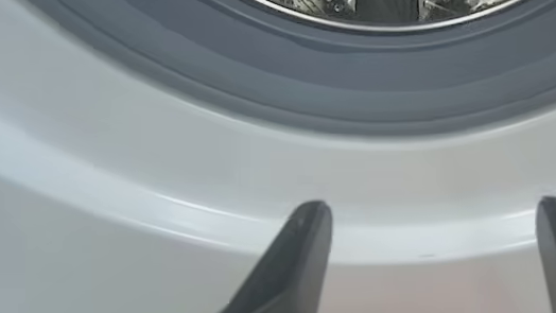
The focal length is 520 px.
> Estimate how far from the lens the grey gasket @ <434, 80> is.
About 22.2 centimetres.
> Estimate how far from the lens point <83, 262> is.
About 31.4 centimetres.
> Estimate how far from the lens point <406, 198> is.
About 27.0 centimetres.
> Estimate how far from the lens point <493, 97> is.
About 21.3 centimetres.
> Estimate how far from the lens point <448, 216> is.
About 27.2 centimetres.
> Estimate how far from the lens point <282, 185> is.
About 27.6 centimetres.
